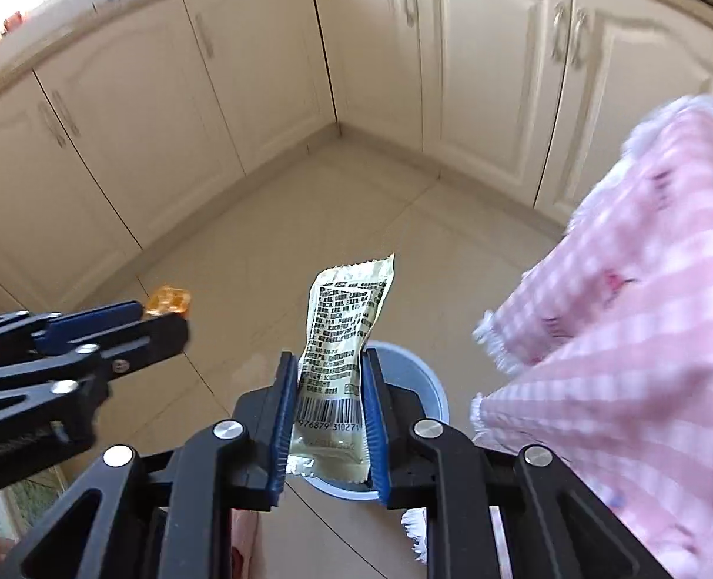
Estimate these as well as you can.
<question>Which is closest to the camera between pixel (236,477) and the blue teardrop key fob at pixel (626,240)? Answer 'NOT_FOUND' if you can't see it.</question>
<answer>NOT_FOUND</answer>
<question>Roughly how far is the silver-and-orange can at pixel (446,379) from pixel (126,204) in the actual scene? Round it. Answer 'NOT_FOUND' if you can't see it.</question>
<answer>NOT_FOUND</answer>
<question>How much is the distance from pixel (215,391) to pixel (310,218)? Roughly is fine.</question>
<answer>596mm</answer>
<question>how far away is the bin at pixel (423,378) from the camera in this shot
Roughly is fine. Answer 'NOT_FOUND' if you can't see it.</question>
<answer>540mm</answer>
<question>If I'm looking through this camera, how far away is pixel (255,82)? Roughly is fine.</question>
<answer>964mm</answer>
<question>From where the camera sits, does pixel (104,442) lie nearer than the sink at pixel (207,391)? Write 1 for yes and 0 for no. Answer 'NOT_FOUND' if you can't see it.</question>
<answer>NOT_FOUND</answer>
